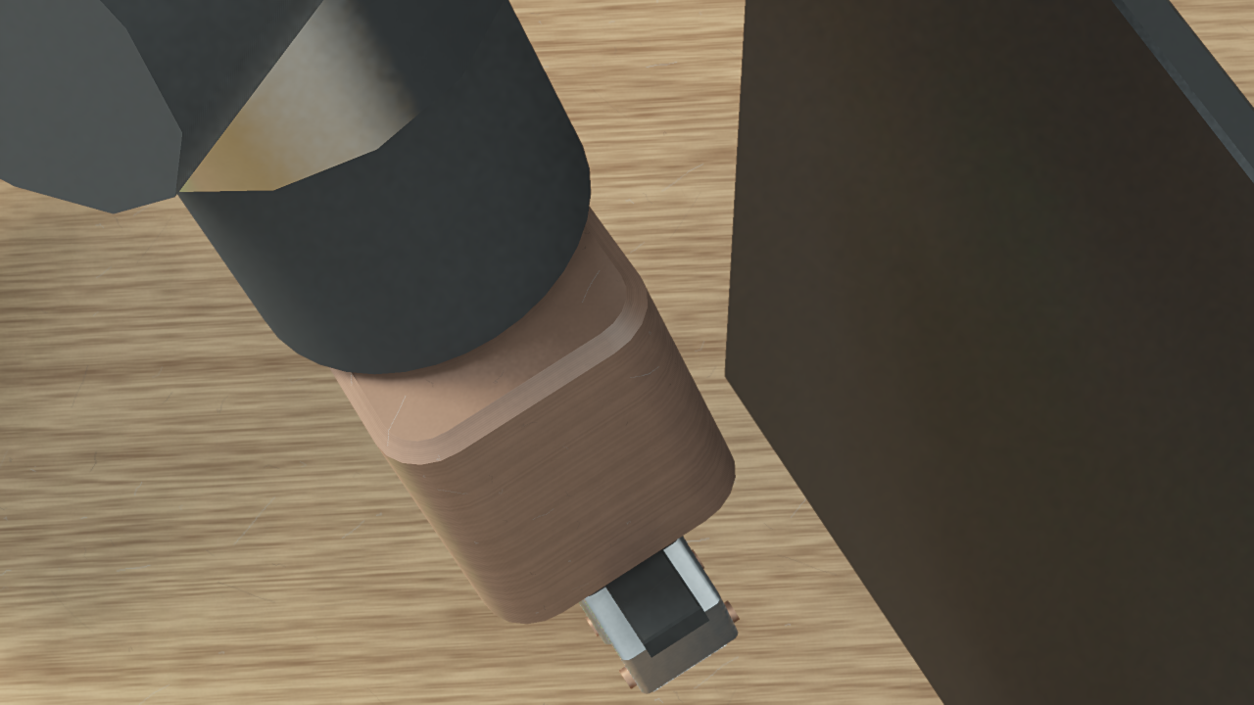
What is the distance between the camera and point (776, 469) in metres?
0.966

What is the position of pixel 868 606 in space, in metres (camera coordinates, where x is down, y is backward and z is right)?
(0.078, -0.946, 0.074)

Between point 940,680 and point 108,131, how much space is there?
0.385m

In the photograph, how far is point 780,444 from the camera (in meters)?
0.807

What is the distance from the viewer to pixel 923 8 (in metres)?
0.571

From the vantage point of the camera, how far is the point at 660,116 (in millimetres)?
1023

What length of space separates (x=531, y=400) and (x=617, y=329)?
0.064 ft

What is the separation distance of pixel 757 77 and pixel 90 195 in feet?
0.788

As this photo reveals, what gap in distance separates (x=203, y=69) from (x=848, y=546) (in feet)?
1.297

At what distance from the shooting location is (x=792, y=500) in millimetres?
962

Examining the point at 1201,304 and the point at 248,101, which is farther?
the point at 1201,304

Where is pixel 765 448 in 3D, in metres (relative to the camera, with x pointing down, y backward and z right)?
(0.030, -0.970, 0.043)

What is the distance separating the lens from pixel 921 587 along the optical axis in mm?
752

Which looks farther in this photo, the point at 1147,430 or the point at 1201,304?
the point at 1147,430

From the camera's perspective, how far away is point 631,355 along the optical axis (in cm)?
54.5

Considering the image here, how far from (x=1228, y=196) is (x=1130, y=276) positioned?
0.053m

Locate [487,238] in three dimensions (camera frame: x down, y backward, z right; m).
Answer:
(-0.019, -0.528, -0.024)

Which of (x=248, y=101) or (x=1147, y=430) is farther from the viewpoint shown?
(x=1147, y=430)

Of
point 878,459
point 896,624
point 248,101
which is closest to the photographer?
point 248,101

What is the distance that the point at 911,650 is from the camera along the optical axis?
78.8cm

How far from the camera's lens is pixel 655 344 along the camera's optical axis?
1.804 ft

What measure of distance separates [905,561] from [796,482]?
0.063 meters

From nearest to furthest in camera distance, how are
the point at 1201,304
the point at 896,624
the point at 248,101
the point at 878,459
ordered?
the point at 248,101 → the point at 1201,304 → the point at 878,459 → the point at 896,624
